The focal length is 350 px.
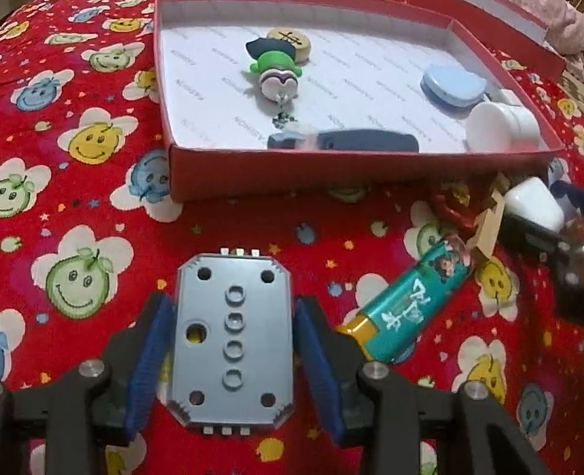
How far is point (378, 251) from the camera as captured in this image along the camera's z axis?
153 mm

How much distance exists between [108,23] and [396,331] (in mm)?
290

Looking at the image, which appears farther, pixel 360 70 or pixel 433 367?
pixel 360 70

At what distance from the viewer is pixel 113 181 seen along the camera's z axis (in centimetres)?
13.8

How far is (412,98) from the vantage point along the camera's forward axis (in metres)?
0.221

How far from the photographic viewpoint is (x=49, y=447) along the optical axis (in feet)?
0.146

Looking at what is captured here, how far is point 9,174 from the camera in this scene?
0.401 ft

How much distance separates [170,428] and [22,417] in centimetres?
5.5

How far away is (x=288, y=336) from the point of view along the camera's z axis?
0.385 ft

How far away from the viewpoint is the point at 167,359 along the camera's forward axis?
0.354ft

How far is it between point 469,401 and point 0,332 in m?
0.147

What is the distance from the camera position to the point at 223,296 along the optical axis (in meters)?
0.120

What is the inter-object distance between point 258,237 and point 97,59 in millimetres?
154

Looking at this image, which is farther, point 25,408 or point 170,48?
point 170,48

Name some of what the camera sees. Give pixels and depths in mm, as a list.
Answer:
- red box (303,174): 141 mm
- grey perforated block (232,354): 111 mm

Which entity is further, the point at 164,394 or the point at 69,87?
the point at 69,87

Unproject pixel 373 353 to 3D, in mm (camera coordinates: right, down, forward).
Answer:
(31, 42, 120)

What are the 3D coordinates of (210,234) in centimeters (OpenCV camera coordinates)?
(-3.3, -0.1, 13.8)
